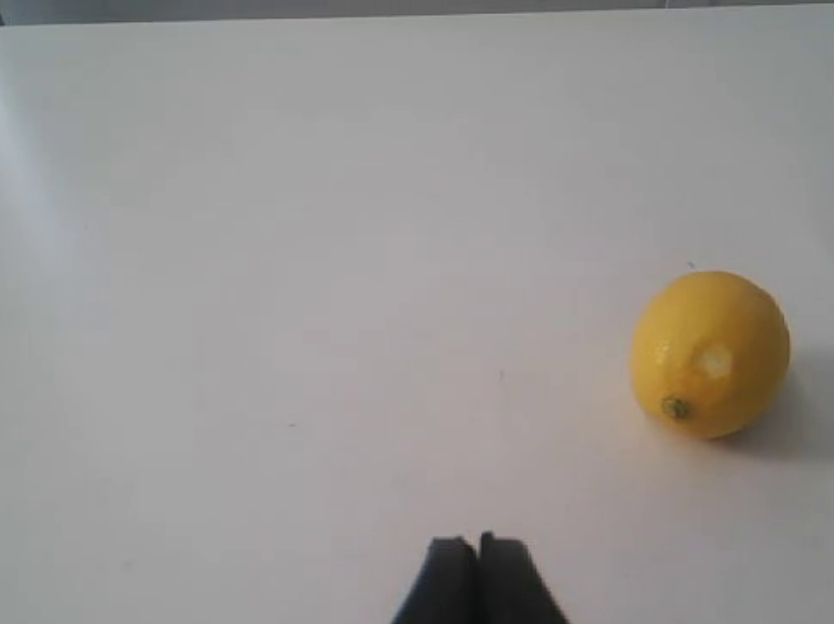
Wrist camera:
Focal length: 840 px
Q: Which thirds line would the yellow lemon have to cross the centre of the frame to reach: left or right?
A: Left.
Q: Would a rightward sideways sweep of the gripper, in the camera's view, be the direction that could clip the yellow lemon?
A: Yes.
